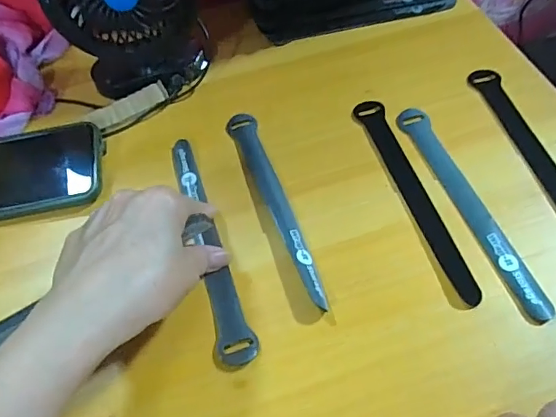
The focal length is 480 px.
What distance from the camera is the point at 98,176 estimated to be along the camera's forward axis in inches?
15.30

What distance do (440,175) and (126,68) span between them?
293 mm

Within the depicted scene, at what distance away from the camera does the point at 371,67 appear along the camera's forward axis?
0.443m

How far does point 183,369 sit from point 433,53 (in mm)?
346

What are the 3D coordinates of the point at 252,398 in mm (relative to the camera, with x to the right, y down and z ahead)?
(-16, 117, 294)

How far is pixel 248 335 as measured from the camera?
31.6 cm

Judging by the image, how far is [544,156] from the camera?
0.379 metres

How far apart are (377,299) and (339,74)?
22.4cm

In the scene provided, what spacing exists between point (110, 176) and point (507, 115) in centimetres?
34.0

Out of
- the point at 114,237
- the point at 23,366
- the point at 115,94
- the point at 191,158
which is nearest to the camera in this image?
the point at 23,366

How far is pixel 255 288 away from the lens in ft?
1.102

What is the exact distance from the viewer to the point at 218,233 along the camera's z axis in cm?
36.2

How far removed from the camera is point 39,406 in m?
0.211

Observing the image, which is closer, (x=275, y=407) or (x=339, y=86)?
(x=275, y=407)

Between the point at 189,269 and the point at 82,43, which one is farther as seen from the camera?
the point at 82,43

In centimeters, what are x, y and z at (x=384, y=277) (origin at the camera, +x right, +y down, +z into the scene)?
(7.4, 4.8, 33.2)

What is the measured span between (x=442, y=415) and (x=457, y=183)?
0.171 metres

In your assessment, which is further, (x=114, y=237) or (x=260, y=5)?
(x=260, y=5)

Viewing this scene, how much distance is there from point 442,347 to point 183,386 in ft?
0.547

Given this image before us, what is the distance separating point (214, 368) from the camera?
306 mm

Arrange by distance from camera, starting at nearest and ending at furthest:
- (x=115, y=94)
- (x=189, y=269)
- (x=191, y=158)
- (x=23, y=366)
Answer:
(x=23, y=366)
(x=189, y=269)
(x=191, y=158)
(x=115, y=94)

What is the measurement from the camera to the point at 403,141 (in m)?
0.399

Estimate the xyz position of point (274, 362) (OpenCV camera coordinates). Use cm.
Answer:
(-0.3, 9.8, 30.5)
